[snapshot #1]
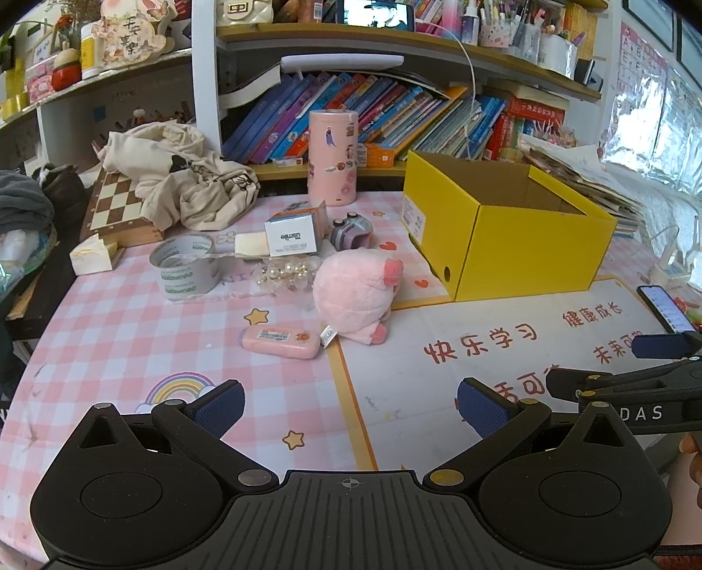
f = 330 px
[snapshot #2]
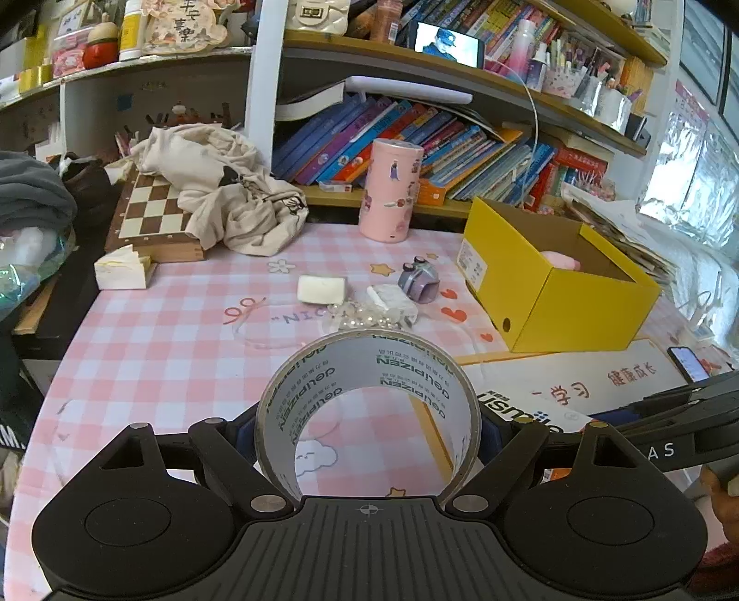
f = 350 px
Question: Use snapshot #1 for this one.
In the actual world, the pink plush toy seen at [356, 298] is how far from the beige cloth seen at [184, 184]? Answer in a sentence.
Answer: distance from the pink plush toy seen at [356, 298] to the beige cloth seen at [184, 184] is roughly 14.3in

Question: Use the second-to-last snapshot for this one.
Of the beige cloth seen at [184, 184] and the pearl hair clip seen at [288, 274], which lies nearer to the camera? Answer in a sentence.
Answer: Of the beige cloth seen at [184, 184] and the pearl hair clip seen at [288, 274], the lower depth value goes to the pearl hair clip.

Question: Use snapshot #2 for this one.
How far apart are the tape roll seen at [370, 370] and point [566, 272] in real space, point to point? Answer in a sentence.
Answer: The tape roll seen at [370, 370] and point [566, 272] sit about 10.9in from each other.

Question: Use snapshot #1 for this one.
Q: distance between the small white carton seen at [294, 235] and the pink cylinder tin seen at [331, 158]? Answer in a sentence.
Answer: Measured in 3D, the distance from the small white carton seen at [294, 235] to the pink cylinder tin seen at [331, 158] is 9.1in.

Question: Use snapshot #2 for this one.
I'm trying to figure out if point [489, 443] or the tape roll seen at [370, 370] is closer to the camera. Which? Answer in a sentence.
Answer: Between point [489, 443] and the tape roll seen at [370, 370], the lens is nearest to point [489, 443].

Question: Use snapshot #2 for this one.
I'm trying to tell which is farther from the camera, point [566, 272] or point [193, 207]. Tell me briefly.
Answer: For point [566, 272] versus point [193, 207], the deeper object is point [193, 207].

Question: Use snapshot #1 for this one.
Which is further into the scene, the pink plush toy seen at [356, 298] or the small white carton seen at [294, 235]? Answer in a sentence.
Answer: Comparing the pink plush toy seen at [356, 298] with the small white carton seen at [294, 235], the object at greater depth is the small white carton.

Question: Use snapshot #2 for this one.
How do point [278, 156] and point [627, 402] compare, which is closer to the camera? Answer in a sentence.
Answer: Of point [278, 156] and point [627, 402], the shallower in depth is point [627, 402].

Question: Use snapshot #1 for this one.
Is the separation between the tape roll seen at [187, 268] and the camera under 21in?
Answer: Yes

